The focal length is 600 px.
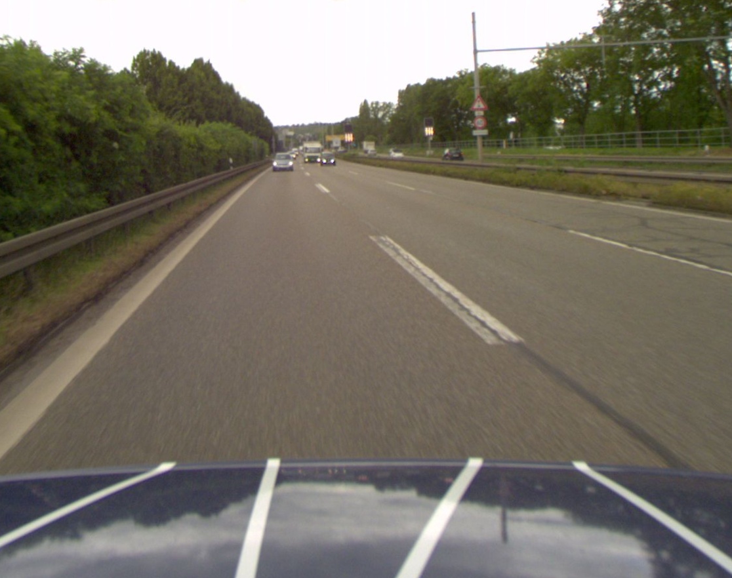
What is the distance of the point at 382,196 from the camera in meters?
19.2

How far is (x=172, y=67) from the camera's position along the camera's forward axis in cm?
4284

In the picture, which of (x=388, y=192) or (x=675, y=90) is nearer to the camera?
(x=388, y=192)

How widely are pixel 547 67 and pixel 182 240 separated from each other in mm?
55370

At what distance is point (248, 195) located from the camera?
22.1 m

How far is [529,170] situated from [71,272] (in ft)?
63.1

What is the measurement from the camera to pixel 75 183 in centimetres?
878

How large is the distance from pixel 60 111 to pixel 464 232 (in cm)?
722

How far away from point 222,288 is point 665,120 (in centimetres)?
5581

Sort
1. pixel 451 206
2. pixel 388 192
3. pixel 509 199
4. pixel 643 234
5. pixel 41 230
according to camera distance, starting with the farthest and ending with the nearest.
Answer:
pixel 388 192, pixel 509 199, pixel 451 206, pixel 643 234, pixel 41 230

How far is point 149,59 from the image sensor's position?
140 ft

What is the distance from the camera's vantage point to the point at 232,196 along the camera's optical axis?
21.7 m

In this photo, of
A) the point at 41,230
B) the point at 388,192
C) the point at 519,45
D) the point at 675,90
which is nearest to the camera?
the point at 41,230

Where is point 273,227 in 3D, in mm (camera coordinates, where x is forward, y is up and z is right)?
(13120, 1378, -2122)

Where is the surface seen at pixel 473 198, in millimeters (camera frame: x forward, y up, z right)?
(17676, 2668, 2932)

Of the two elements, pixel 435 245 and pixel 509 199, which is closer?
pixel 435 245

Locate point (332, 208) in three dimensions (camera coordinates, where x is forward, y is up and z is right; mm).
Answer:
(15812, 2154, -996)

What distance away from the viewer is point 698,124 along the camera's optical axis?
54679 millimetres

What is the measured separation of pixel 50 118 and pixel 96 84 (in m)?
2.69

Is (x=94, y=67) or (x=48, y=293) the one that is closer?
(x=48, y=293)

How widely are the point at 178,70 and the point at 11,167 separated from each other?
41.4m

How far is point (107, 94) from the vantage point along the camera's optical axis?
957cm

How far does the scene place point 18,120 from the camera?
6540 millimetres
